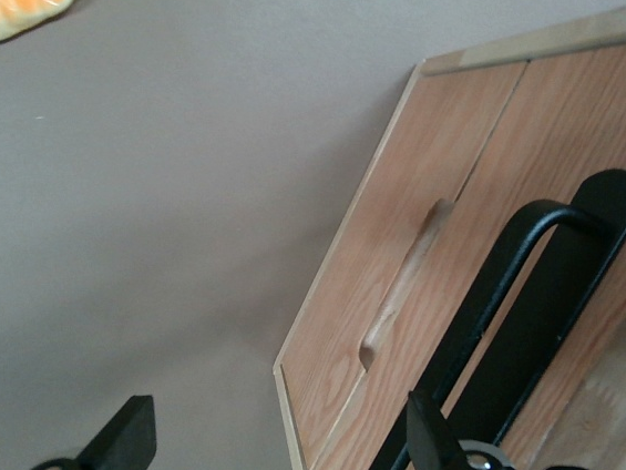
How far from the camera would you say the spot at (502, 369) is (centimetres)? 17.6 cm
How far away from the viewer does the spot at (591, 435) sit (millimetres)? 144 mm
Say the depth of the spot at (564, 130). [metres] 0.198 m
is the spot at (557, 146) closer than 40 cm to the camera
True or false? True
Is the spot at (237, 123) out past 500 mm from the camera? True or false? False
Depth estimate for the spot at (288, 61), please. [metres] 0.364 m
